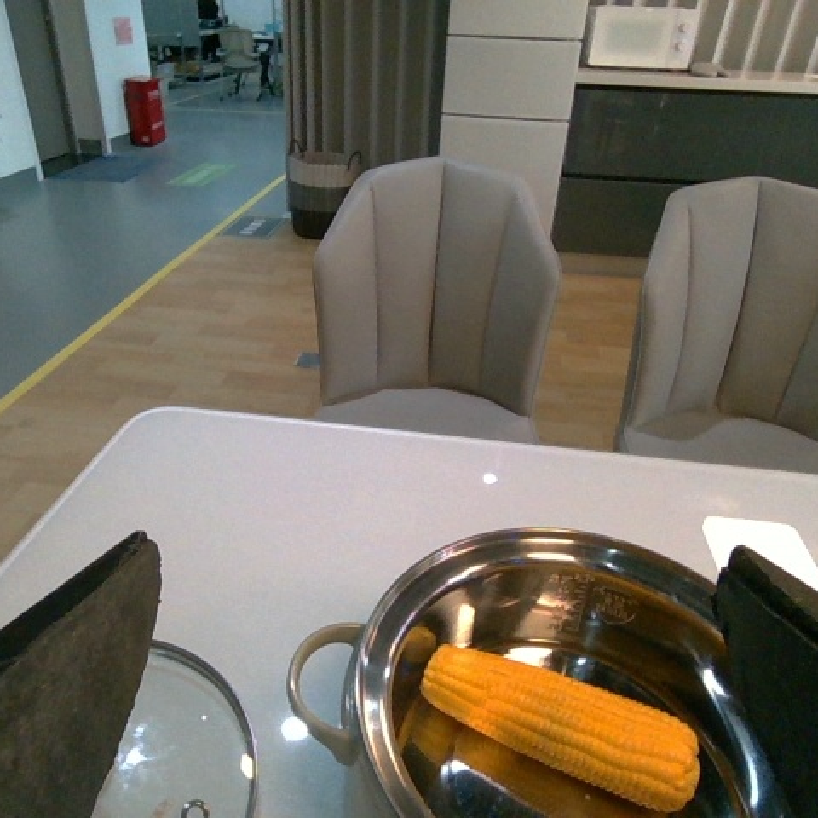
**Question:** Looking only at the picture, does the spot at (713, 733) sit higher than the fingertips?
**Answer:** No.

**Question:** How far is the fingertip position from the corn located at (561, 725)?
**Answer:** Roughly 34.1cm.

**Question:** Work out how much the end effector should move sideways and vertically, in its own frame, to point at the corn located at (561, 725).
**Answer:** 9.9cm to the right / 27.8cm down.

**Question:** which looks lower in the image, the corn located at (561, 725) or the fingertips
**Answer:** The corn located at (561, 725).

